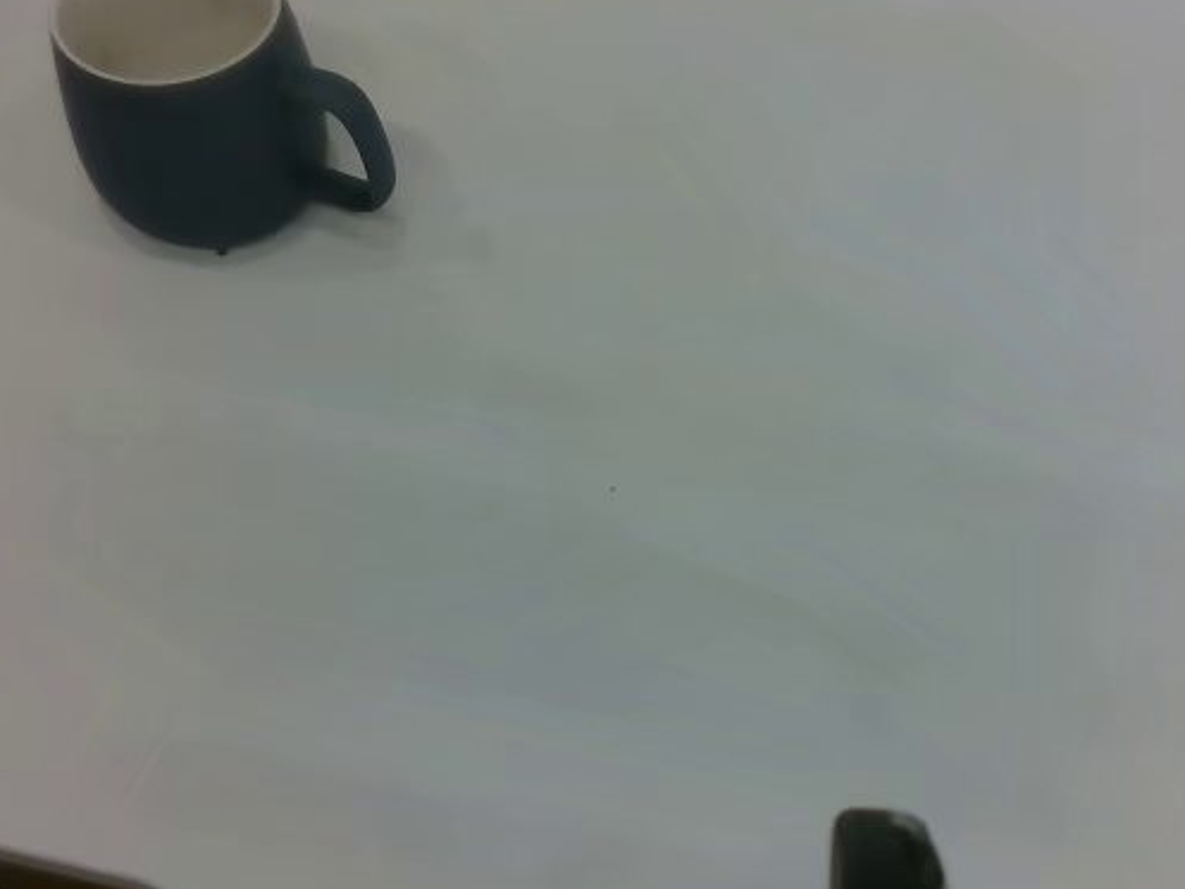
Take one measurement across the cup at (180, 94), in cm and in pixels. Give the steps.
Actual size ≈ 8.9 cm
Endpoints: (71, 124), (308, 60)
Size in the image = √((308 - 71)² + (124 - 60)²) = 245 px
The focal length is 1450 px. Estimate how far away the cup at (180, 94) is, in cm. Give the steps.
Depth = focal length × actual size / size in the image = 1450 × 8.9 / 245 = 52.7 cm
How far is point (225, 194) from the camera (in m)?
0.549
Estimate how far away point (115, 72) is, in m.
0.529
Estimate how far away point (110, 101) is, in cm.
50.3
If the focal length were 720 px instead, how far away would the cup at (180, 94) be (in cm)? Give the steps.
Depth = focal length × actual size / size in the image = 720 × 8.9 / 245 = 26.2 cm
